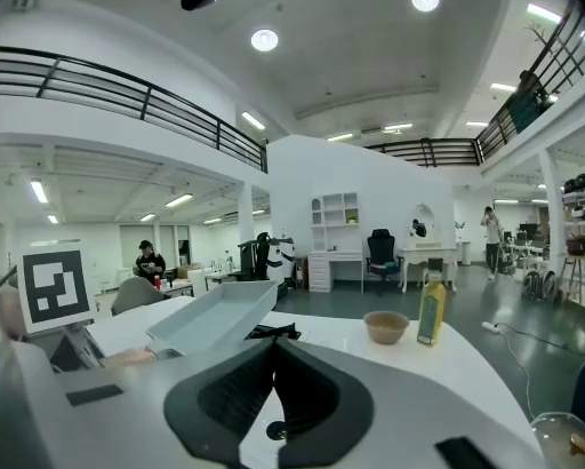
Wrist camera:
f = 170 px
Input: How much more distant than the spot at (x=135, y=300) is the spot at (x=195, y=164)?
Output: approx. 1.36 metres
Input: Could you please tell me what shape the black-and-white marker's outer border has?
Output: Square
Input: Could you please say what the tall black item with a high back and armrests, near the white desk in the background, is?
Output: An office chair
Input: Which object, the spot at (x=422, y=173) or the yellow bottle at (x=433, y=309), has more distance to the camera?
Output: the spot at (x=422, y=173)
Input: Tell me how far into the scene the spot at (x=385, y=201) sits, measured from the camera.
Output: approx. 3.14 metres
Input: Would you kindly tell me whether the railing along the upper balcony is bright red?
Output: Black
